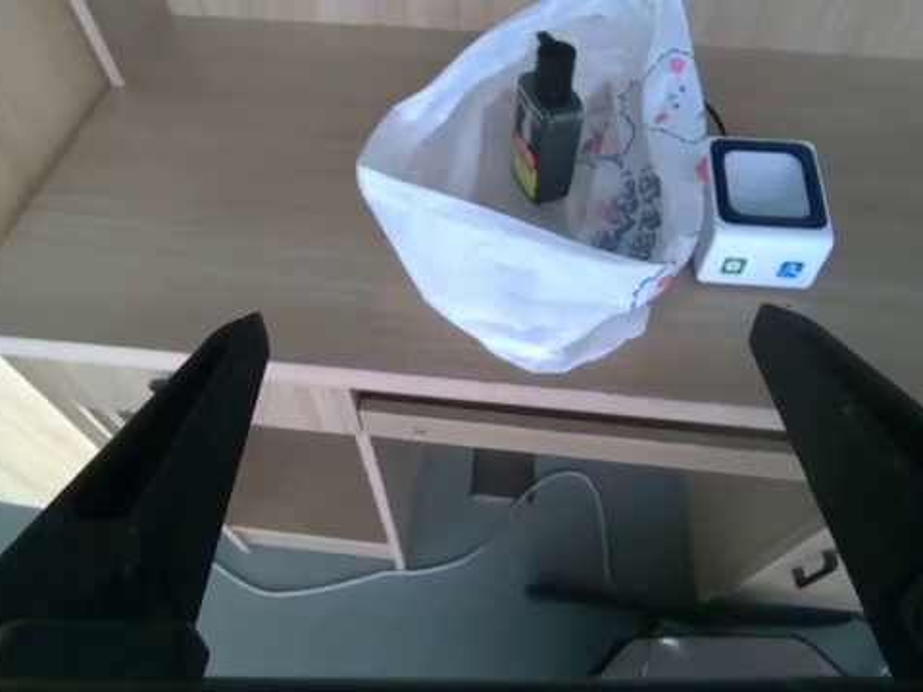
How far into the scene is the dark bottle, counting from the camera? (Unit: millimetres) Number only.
505
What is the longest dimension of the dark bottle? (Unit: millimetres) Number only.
136
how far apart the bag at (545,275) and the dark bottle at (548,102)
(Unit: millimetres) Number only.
166
